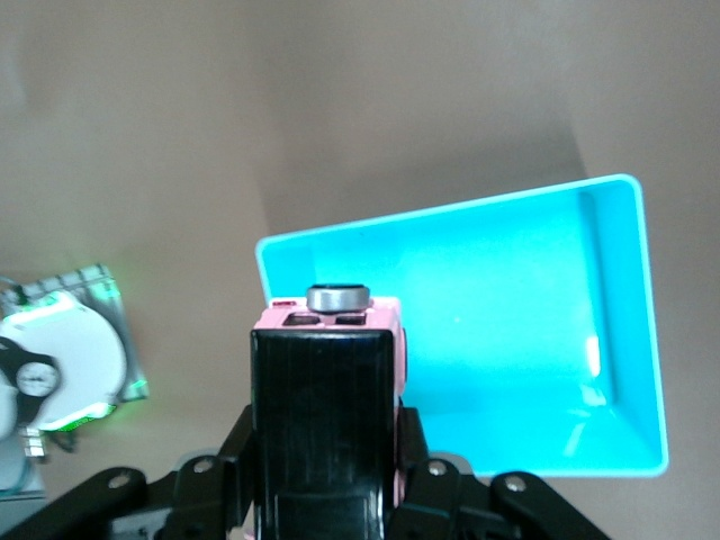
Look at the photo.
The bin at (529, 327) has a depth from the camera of 44.8 centimeters.
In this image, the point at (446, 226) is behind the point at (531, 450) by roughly 7.0 centimeters.
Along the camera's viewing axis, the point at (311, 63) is 46.4 centimeters out.
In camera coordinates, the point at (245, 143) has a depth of 50.0 centimeters.
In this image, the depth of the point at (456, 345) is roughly 47.1 centimeters.
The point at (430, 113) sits 44.0 centimeters from the camera.
